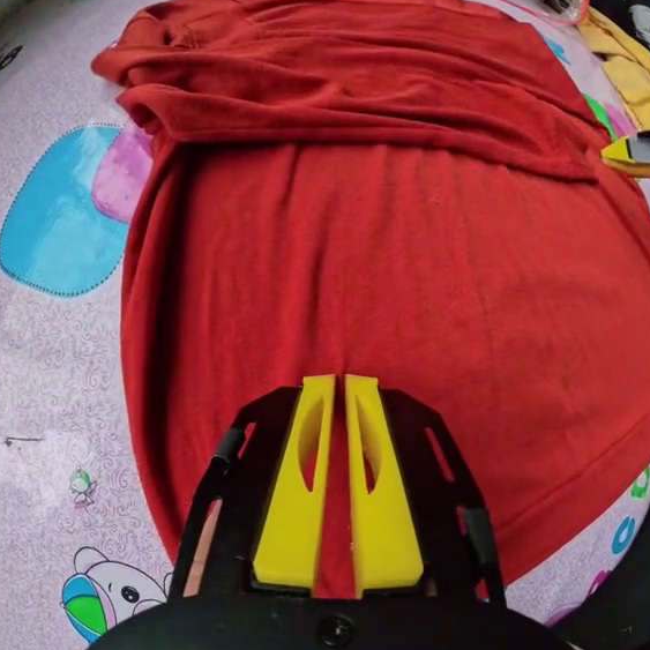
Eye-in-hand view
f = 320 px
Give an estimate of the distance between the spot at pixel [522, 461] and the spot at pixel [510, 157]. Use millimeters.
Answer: 225 mm
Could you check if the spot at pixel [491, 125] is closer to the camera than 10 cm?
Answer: no
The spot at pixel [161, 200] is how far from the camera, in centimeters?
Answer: 16.4 cm
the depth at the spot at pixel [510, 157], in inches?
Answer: 8.6 in
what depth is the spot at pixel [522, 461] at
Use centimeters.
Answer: 17.2 cm
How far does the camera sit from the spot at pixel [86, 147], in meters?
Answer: 0.175 m
